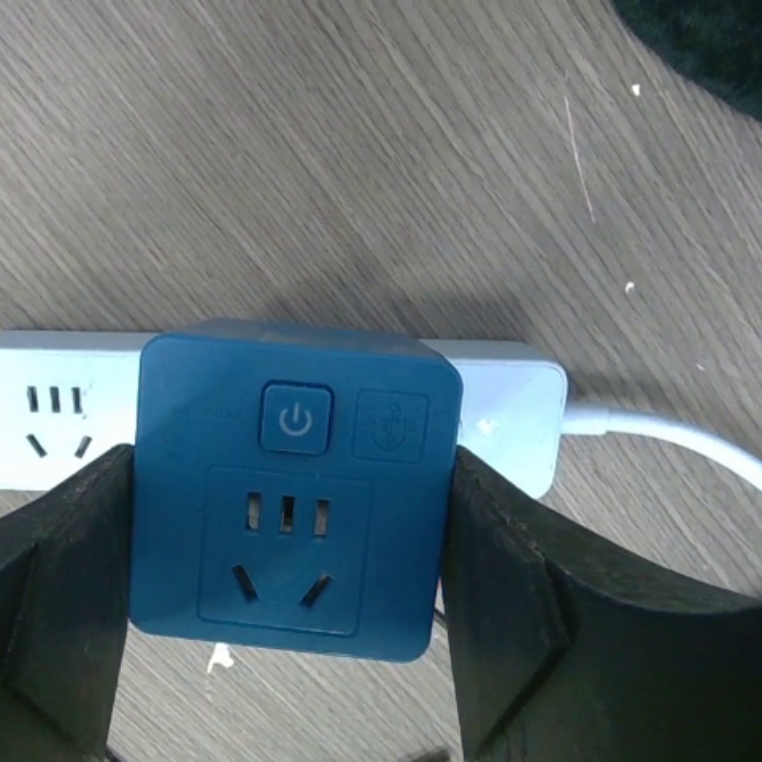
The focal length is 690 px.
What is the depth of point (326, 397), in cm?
12.0
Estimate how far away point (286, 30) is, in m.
0.187
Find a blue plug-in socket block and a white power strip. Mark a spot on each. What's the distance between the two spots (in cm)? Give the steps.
Blue plug-in socket block: at (296, 432), depth ≈ 12.1 cm
White power strip: at (43, 381), depth ≈ 19.2 cm
Offset in the image plane ≈ 7.1 cm
Depth offset = 19.2 - 12.1 = 7.1 cm
Straight-line distance = √(offset in the image plane² + depth offset²) = √(7.1² + 7.1²) = 10.0 cm
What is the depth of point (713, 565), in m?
0.238
